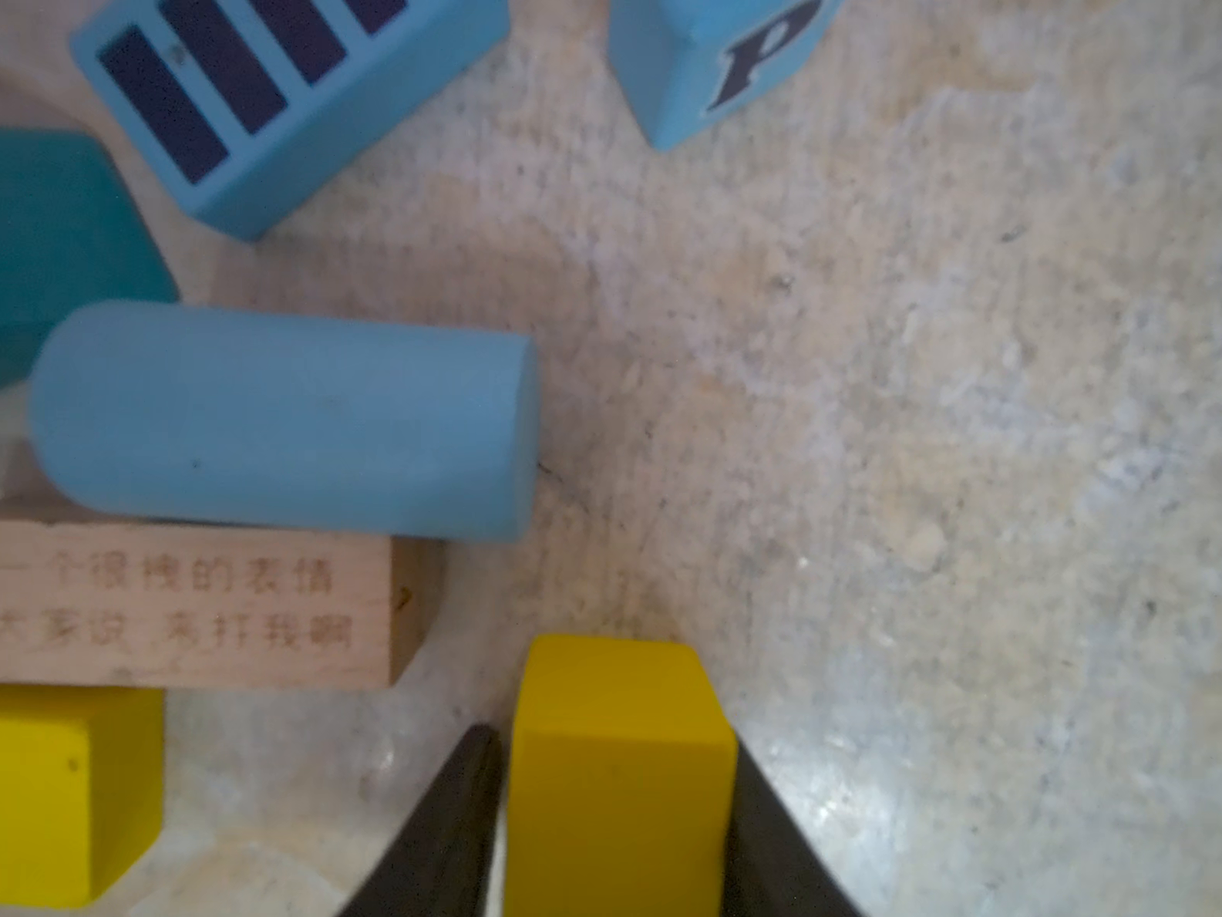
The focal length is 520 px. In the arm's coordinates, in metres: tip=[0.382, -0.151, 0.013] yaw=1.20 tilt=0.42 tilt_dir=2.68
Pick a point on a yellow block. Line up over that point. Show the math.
Yellow block: at (625, 740)
Where the gripper would land: (595, 751)
Offset right in the picture ≈ 0.003 m
Offset up in the picture ≈ 0.016 m
Picture right, in the arm's axes = (cos(yaw), sin(yaw)) = (cos(1.20), sin(1.20)) = (0.362, 0.932)
Picture up, in the arm's axes = (-sin(yaw), cos(yaw)) = (-0.932, 0.362)
Move = offset right × picture right + offset up × picture up = 0.003 × (0.362, 0.932) + 0.016 × (-0.932, 0.362) = (-0.014, 0.009) m
Target = tip + move = (0.382, -0.151) + (-0.014, 0.009) = (0.368, -0.142) m
Distance to move = √((-0.014)² + 0.009²) = 0.017 m
Lined up to begin with (within 0.02 m)? 0.017 < 0.02, so yes
